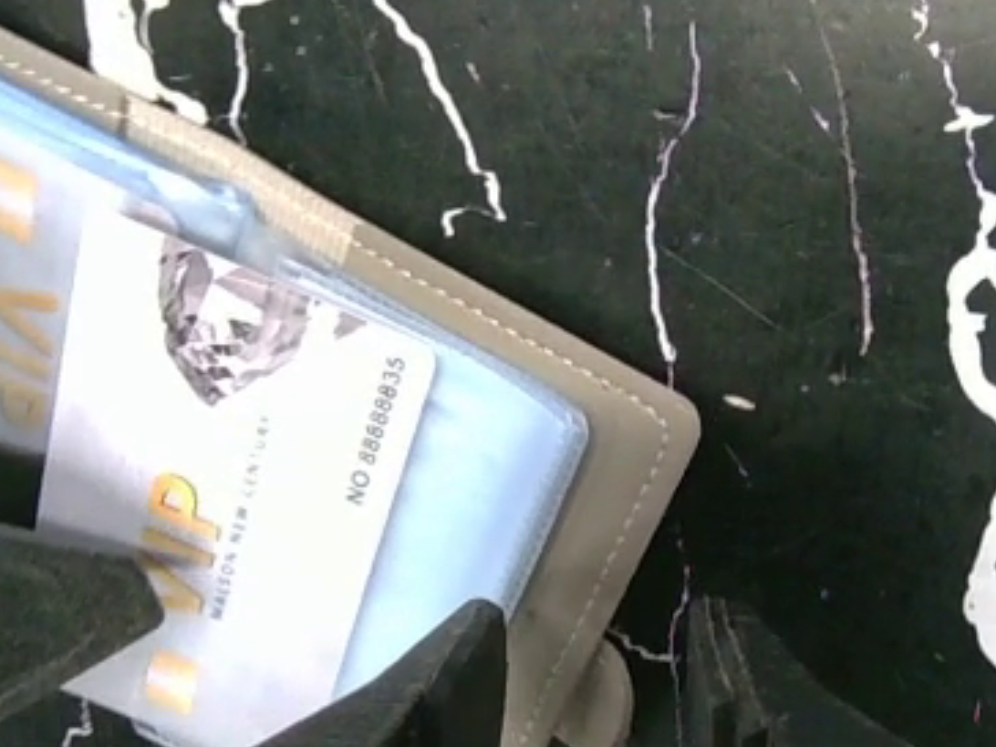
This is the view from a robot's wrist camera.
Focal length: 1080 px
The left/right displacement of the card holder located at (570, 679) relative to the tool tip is 0.2in left.
